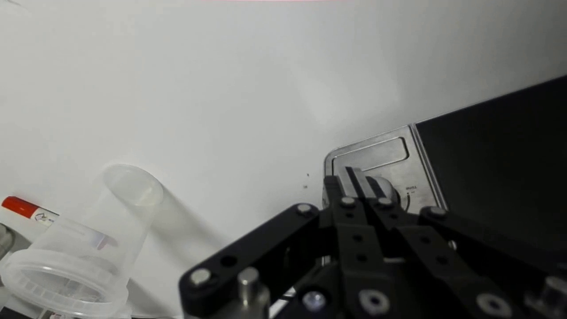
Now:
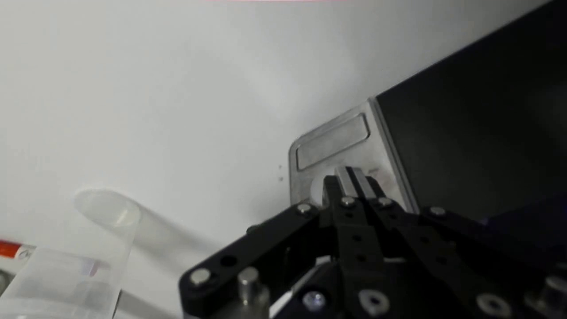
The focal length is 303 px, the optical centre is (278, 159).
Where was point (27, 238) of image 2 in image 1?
[46, 201]
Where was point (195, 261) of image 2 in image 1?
[200, 254]
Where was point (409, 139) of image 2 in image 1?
[448, 166]
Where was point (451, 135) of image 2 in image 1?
[490, 168]
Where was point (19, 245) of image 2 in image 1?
[37, 207]
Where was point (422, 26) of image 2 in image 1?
[472, 66]
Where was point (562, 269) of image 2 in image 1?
on the gripper
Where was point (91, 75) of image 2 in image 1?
[158, 58]
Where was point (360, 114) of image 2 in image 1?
[400, 137]
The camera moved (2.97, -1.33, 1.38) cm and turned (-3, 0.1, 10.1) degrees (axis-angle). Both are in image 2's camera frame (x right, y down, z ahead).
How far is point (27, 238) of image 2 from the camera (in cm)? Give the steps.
In image 1: (46, 201)
Lens distortion: small
With the camera's turn undone = (46, 201) rotated by (3, -0.1, -10.1) degrees = (57, 225)
Parallax in x = 57 - 27 = 30 px
Pixels from centre = 57 - 278 = -221 px
Depth = (focal length * move right - pixels from centre * move ahead) / parallax = (303 * 2.97 - (-221) * 1.38) / 30 = (899.91 - (-304.98)) / 30 = 1204.89 / 30 = 40.2 cm
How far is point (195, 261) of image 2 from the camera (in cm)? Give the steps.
In image 1: (200, 254)
Lens distortion: small
With the camera's turn undone = (200, 254) rotated by (3, -0.1, -10.1) degrees = (217, 249)
Parallax in x = 217 - 195 = 22 px
Pixels from centre = 217 - 278 = -61 px
Depth = (focal length * move right - pixels from centre * move ahead) / parallax = (303 * 2.97 - (-61) * 1.38) / 22 = (899.91 - (-84.18)) / 22 = 984.09 / 22 = 44.7 cm
